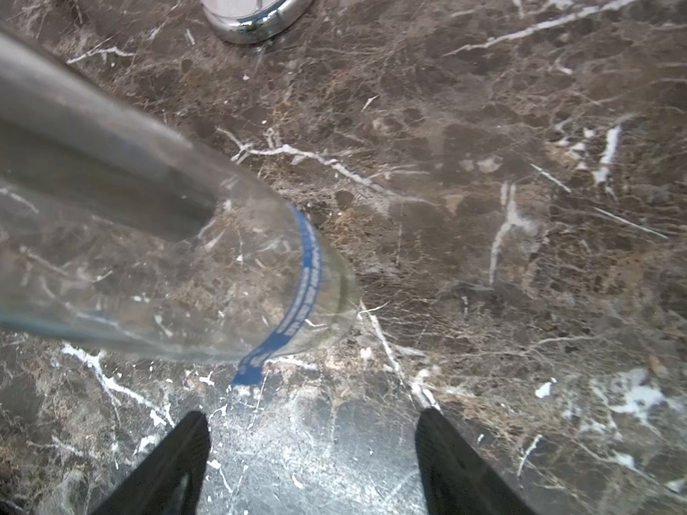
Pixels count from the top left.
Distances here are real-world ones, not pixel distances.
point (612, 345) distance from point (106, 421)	40.8 cm
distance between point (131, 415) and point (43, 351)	14.2 cm
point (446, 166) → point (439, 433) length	20.0 cm
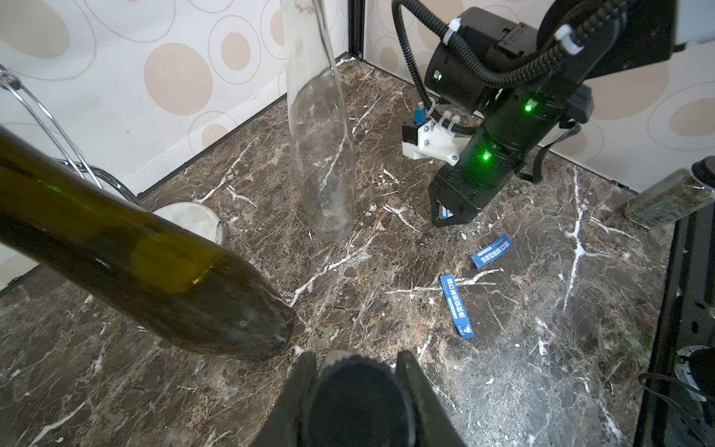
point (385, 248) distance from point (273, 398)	22.5 cm
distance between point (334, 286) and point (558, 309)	30.3 cm
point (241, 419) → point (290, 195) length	28.8 cm
